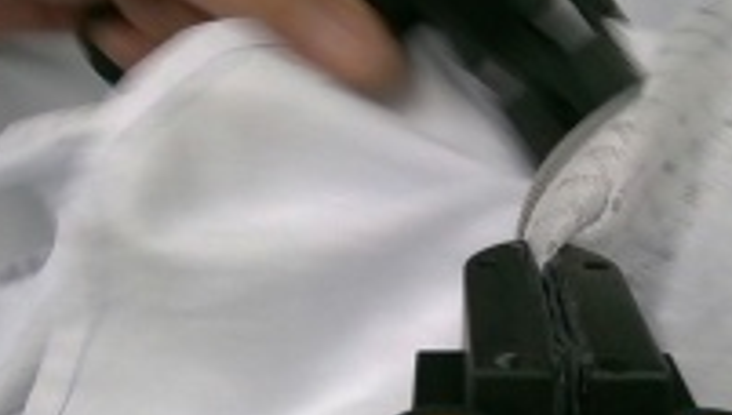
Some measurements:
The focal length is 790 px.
Prompt: What is the distance between the camera and the spot at 380,60?
Response: around 6.4 in

Prompt: From the camera, how far is the spot at 559,369?
Response: around 3.0 in

Prompt: The spot at 693,198 — depth?
Response: around 7.0 in

Prompt: Could you work out the distance between the spot at 380,60 and the spot at 559,369?
Response: around 3.9 in

